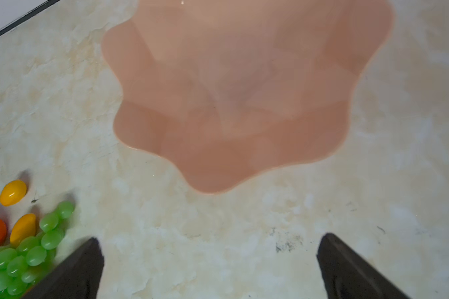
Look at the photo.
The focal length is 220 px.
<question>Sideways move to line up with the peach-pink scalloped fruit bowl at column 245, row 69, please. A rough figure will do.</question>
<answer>4 centimeters to the right</answer>
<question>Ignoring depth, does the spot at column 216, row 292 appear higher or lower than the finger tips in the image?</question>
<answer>lower</answer>
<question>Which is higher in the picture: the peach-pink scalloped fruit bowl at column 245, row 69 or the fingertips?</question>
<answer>the peach-pink scalloped fruit bowl at column 245, row 69</answer>
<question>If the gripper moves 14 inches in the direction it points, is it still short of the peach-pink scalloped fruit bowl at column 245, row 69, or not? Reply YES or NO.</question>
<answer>NO</answer>
